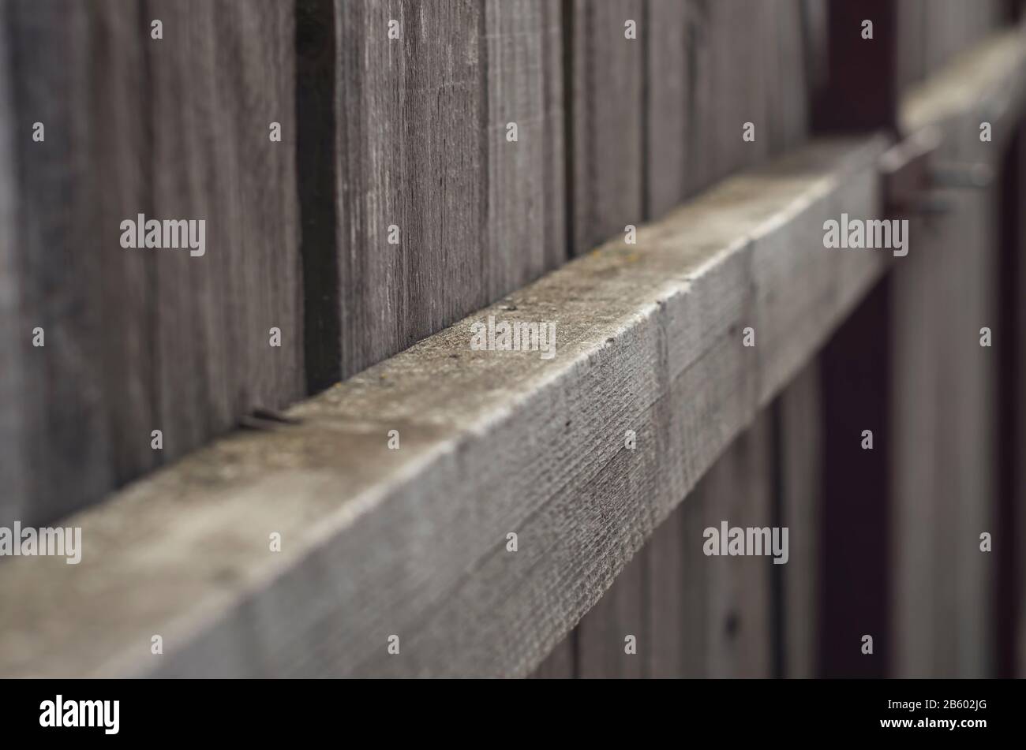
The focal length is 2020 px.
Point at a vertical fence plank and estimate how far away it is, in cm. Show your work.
Pixel: (945, 430)
Opposite edges: (941, 675), (965, 122)
Size in the image = √((965 − 941)² + (675 − 122)²) = 554 px
Real size ≈ 45.0 cm
Depth = focal length × real size / size in the image = 2020 × 45.0 / 554 = 164.1 cm
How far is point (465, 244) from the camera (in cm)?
76.0
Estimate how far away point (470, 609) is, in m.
0.668
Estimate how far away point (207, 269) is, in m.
0.650
